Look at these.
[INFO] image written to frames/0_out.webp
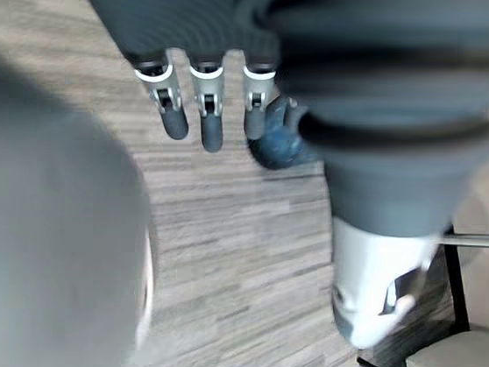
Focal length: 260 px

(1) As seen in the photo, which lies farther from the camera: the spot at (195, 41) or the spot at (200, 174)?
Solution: the spot at (200, 174)
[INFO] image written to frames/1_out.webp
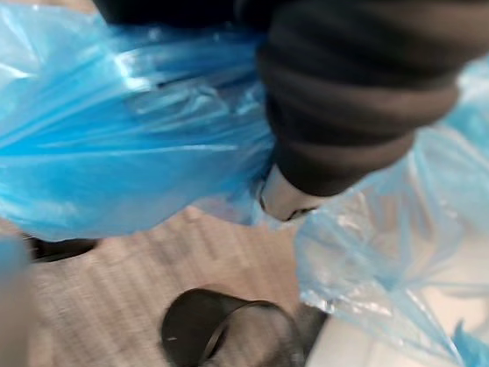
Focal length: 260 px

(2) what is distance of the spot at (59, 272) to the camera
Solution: about 52.8 centimetres
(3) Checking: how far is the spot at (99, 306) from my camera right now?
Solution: about 56.6 centimetres
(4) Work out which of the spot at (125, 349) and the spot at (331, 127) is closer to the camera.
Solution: the spot at (331, 127)
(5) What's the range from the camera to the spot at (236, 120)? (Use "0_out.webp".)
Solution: about 72.2 centimetres
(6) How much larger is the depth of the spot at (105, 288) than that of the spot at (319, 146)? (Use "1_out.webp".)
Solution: about 50.6 centimetres
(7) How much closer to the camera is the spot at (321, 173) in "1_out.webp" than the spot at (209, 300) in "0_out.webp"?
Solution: 53.4 centimetres
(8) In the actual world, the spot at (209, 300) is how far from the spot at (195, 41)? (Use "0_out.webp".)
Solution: about 63.0 centimetres
